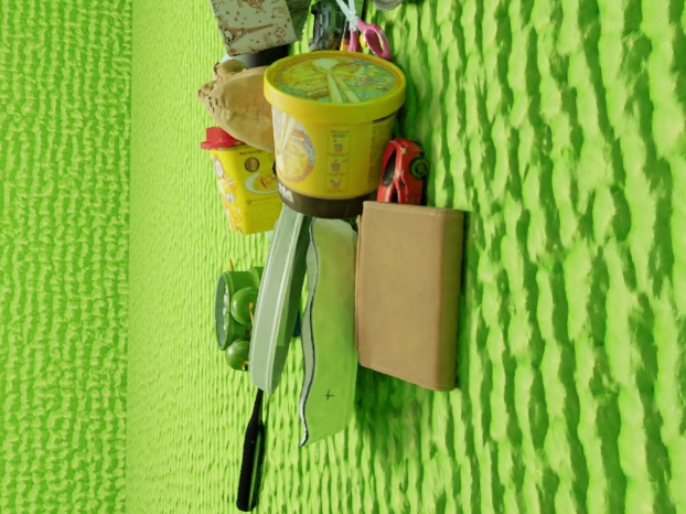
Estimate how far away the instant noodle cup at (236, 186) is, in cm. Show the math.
Edge pixels: (218, 126), (258, 233)
Physical span across the view ~ 12.9 cm
Span in the image = sqrt((258 - 218)**2 + (233 - 126)**2) = 114 px
Focal length ~ 1010 px
Distance = focal length * physical span / span in the image = 1010 * 12.9 / 114 = 114.3 cm
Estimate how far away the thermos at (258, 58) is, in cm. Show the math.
Edge pixels: (236, 59), (290, 47)
Physical span across the view ~ 6.9 cm
Span in the image = sqrt((290 - 236)**2 + (59 - 47)**2) = 55 px
Distance = focal length * physical span / span in the image = 1010 * 6.9 / 55 = 126.7 cm
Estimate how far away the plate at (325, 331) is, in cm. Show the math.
Edge pixels: (331, 220), (327, 437)
Physical span across the view ~ 19.3 cm
Span in the image = sqrt((331 - 327)**2 + (437 - 220)**2) = 217 px
Distance = focal length * physical span / span in the image = 1010 * 19.3 / 217 = 89.8 cm
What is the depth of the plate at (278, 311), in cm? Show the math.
Edge pixels: (297, 212), (260, 390)
Physical span across the view ~ 17.9 cm
Span in the image = sqrt((297 - 260)**2 + (390 - 212)**2) = 182 px
Distance = focal length * physical span / span in the image = 1010 * 17.9 / 182 = 99.3 cm
